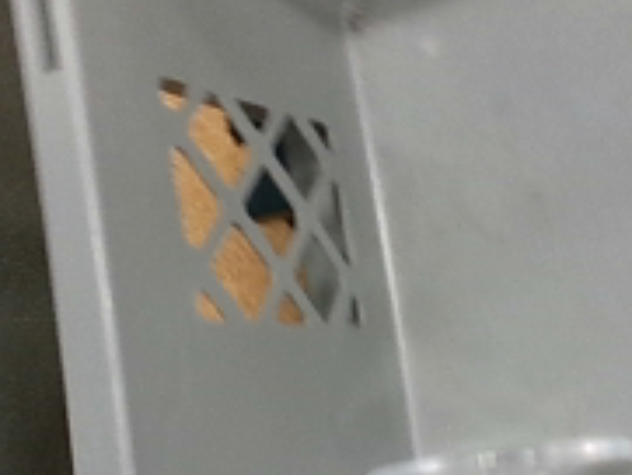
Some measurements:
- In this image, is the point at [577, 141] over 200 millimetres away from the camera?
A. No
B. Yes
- B
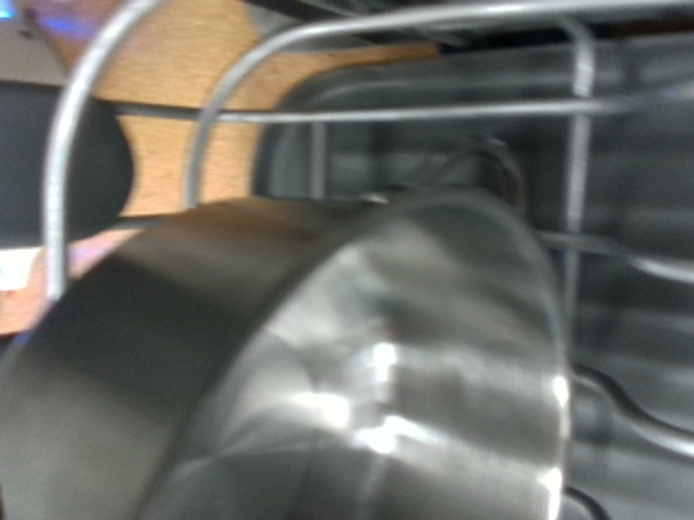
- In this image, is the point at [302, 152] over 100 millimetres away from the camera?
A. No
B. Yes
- B
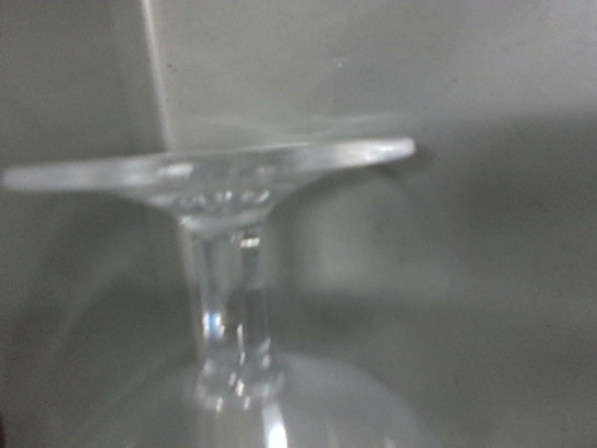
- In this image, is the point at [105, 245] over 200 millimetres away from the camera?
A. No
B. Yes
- A
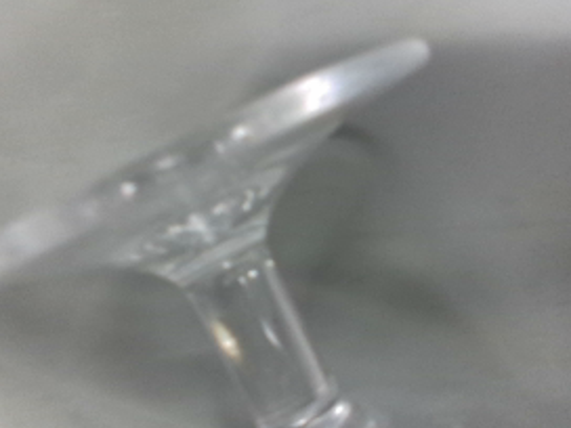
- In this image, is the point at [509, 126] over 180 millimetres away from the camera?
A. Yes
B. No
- B
